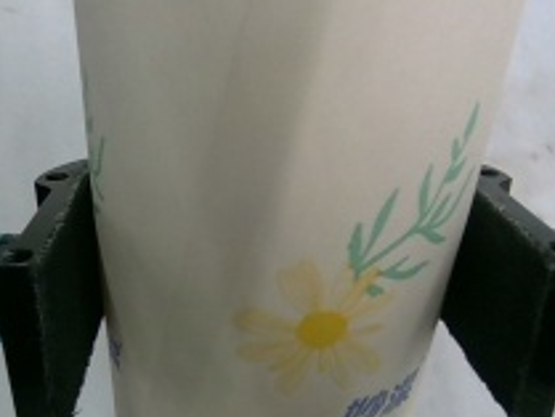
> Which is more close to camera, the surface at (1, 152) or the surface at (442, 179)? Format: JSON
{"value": "surface at (442, 179)"}
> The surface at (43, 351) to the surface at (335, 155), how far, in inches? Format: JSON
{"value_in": 1.7}
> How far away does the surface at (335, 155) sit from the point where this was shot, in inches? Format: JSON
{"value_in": 2.6}
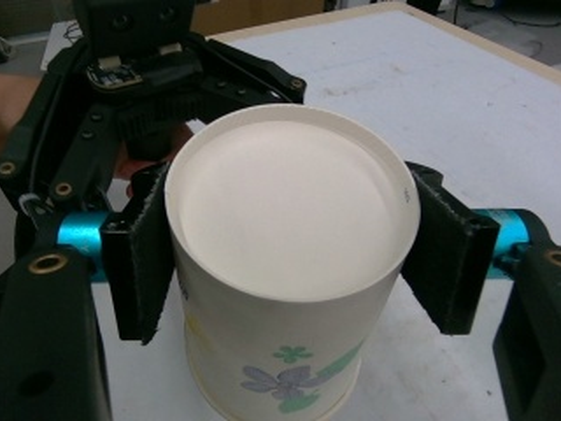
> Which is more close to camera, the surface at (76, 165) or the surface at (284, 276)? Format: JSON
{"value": "surface at (284, 276)"}
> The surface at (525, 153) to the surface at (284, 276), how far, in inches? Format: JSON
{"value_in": 13.3}
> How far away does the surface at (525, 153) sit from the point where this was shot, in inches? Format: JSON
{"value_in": 13.3}
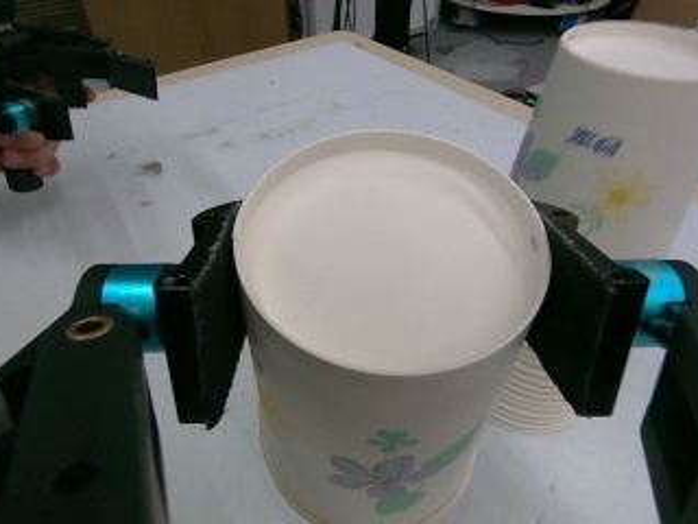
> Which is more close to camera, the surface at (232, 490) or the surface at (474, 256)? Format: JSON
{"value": "surface at (474, 256)"}
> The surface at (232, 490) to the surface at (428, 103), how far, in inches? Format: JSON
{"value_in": 17.2}
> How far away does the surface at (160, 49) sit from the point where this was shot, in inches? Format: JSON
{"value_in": 71.2}
